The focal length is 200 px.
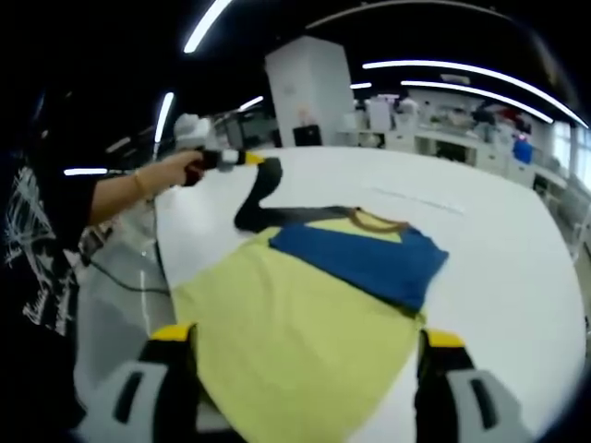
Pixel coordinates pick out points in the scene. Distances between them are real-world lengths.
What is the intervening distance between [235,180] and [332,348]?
34.07 inches

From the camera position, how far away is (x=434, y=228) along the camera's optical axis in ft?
1.07

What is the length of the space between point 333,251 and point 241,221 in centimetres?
27.3

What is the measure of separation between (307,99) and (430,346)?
10.537 feet

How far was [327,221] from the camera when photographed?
411mm

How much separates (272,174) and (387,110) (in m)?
2.35

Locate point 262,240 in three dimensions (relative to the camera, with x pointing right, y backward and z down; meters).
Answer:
(-0.084, -0.402, 0.004)

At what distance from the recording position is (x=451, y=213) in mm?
354

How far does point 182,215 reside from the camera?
67.2cm

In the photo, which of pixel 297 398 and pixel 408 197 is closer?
pixel 297 398

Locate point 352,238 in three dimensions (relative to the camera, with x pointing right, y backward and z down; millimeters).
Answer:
(91, -353, 0)

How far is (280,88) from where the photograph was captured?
8.296 feet

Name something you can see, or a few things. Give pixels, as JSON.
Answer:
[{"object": "white table", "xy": [517, 268]}, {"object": "black sleeve", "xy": [254, 198]}]

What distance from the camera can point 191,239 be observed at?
0.48 metres

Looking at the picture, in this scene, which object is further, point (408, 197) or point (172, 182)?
point (408, 197)

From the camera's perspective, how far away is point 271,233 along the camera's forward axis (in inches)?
16.34

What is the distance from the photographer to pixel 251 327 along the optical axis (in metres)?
0.24

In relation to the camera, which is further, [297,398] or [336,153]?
[336,153]
